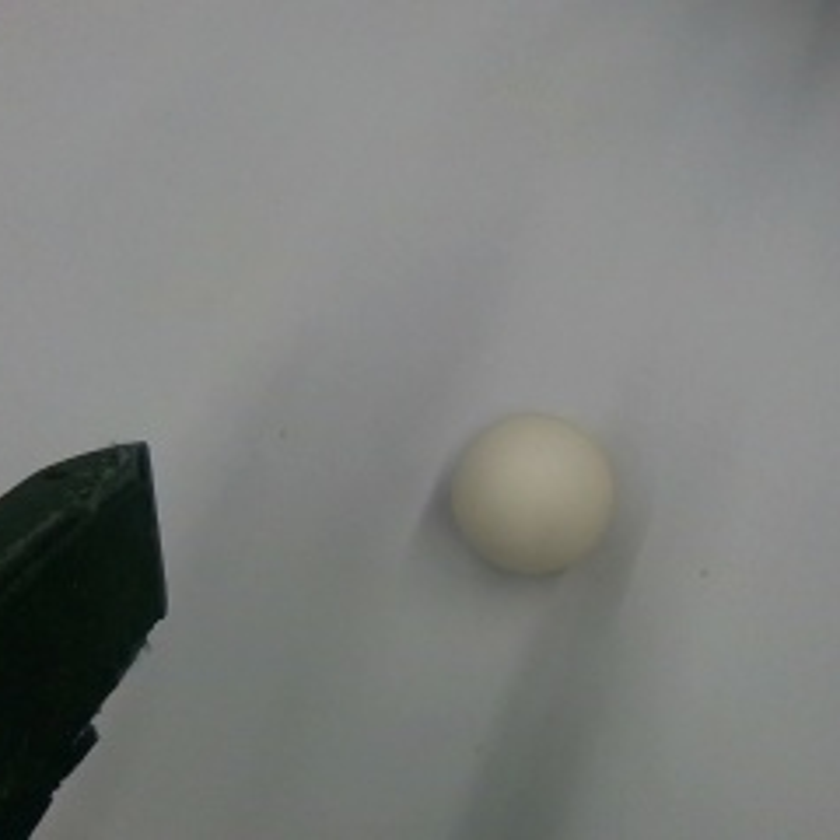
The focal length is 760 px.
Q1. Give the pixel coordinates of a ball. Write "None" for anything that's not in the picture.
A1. x=530, y=491

